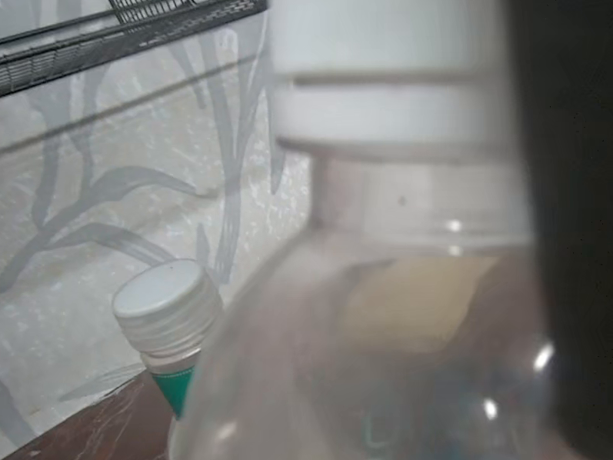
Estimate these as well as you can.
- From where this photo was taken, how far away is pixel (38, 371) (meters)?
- 0.585 meters.
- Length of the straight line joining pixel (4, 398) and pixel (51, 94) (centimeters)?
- 27.6 centimeters.
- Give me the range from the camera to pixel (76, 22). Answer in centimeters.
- 53.2 centimeters.
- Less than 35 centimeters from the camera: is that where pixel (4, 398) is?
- No.
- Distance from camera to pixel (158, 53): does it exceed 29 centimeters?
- Yes.
